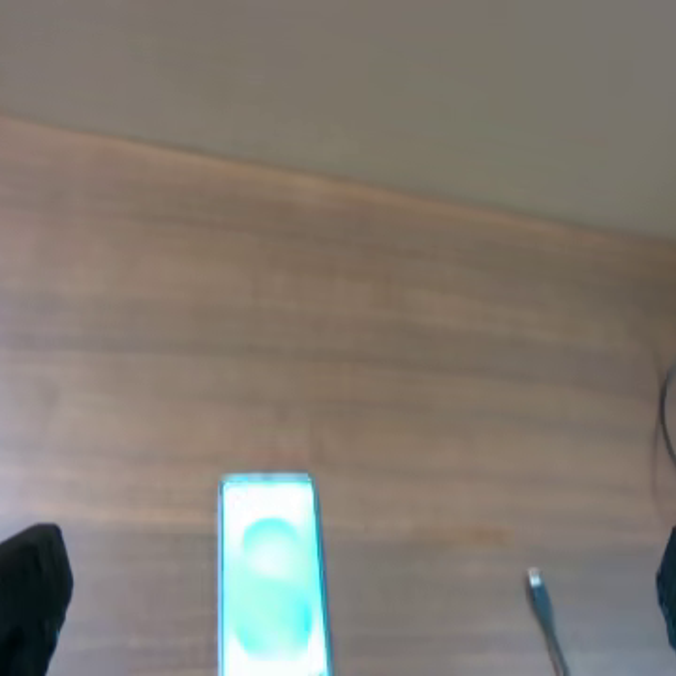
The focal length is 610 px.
Is the target, the phone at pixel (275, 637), left or right of where the fingers are? Tell me briefly. Answer: left
Vertical offset of the phone w.r.t. gripper axis, gripper frame. Tell me briefly. Answer: Around 0.276 meters down, I think.
Project the fingertip-to-phone vector onto the approach axis: how long is it? Tell me briefly. Answer: 0.198 meters from the fingertips.
